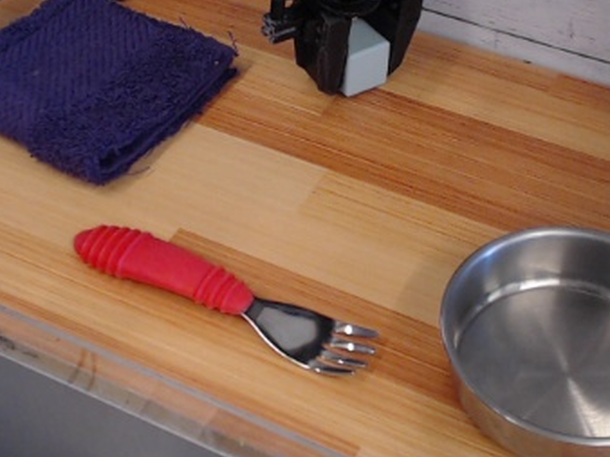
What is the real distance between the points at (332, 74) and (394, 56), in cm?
3.8
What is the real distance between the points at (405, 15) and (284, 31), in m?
0.063
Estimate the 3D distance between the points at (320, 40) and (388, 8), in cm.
4.9
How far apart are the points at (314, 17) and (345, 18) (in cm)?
1.4
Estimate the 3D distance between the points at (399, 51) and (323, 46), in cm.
5.4
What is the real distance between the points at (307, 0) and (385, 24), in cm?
5.7
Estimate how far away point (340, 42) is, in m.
0.497
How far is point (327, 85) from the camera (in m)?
0.518
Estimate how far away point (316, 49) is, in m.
0.496
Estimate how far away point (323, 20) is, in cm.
48.2
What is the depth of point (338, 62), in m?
0.508
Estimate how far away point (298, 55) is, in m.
0.525
